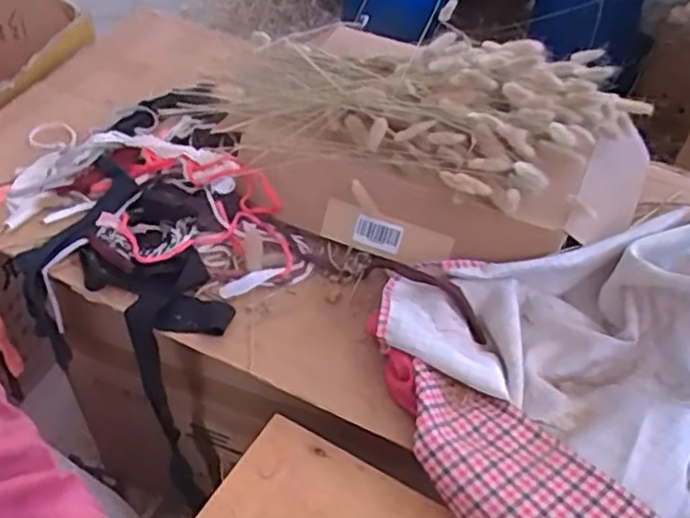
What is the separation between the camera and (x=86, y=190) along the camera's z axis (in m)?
0.796

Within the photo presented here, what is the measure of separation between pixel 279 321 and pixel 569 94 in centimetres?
36.5

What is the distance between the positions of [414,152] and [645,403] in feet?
0.988

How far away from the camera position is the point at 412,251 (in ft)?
2.404

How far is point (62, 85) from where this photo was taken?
98.3cm

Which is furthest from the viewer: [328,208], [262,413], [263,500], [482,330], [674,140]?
[674,140]

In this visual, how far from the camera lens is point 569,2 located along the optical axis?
1.568 m

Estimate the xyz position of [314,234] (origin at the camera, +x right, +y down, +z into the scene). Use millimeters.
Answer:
(-33, -26, 762)

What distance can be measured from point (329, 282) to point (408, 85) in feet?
0.694

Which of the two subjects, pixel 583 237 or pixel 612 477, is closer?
pixel 612 477

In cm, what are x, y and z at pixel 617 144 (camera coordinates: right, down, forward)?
(27.3, -11.4, 73.6)

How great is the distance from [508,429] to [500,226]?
0.667 ft

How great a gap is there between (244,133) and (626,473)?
0.492 metres

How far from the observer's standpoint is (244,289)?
2.335 feet

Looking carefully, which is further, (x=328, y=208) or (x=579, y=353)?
(x=328, y=208)

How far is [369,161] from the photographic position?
70.1 cm

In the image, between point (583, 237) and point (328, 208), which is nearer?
point (583, 237)

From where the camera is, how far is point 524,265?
0.670 m

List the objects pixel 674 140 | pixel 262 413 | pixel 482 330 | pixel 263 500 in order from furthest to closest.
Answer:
pixel 674 140, pixel 262 413, pixel 482 330, pixel 263 500

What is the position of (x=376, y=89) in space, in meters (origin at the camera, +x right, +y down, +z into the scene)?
(0.031, -0.170, 0.724)

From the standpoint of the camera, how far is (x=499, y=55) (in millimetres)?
735

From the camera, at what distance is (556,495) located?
53.0 cm

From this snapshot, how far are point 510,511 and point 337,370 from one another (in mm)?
200
